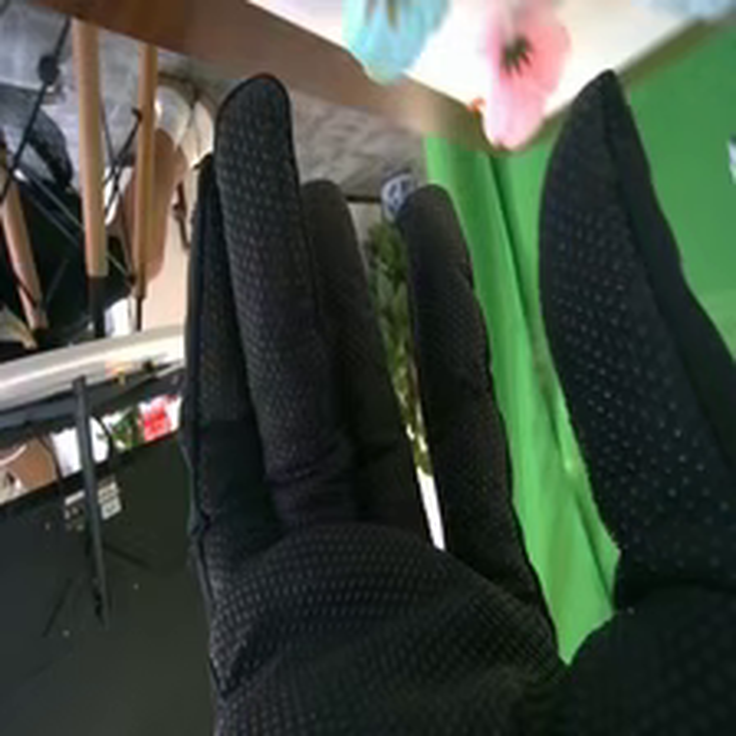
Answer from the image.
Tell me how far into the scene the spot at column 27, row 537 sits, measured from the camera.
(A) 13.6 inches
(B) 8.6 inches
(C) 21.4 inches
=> C
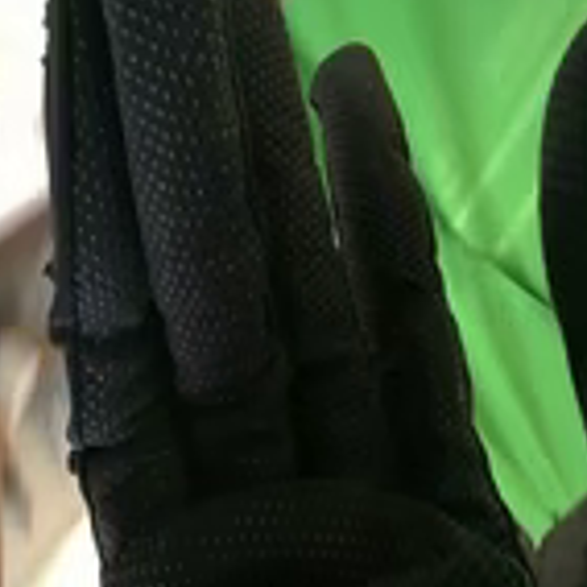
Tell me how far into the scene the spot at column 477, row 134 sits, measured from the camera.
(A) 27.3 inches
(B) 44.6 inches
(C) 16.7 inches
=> B
